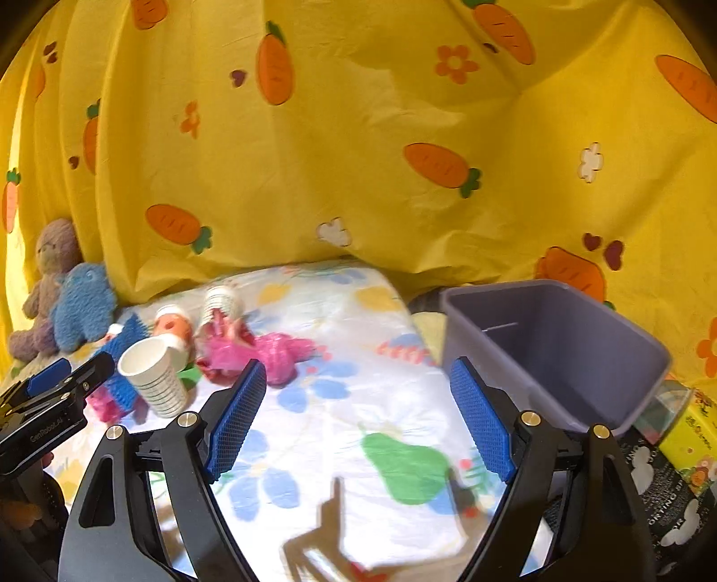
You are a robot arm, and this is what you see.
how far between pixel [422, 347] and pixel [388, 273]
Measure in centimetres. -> I'd say 26.4 cm.
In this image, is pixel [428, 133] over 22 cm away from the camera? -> yes
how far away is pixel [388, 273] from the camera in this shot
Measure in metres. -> Looks like 0.568 m.
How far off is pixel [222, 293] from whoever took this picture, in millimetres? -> Somewhere near 381 mm.
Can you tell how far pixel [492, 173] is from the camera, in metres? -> Its depth is about 0.482 m.
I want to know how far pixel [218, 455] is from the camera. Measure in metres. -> Looks like 0.062 m.
